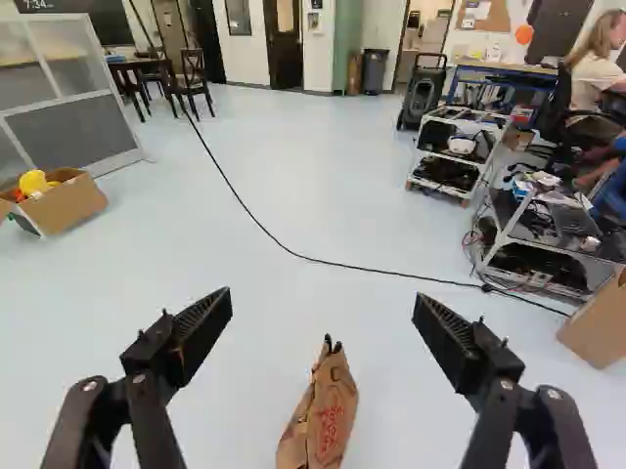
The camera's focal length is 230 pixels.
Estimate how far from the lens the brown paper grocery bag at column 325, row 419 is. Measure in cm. 64.7 cm.
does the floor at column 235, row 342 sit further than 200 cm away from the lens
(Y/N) N.
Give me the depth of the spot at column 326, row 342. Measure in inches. 27.2 in.
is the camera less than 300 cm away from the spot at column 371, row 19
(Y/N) N.
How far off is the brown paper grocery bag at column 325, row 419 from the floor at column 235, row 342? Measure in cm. 55.8 cm.
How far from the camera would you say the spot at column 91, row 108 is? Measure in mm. 1883 mm.
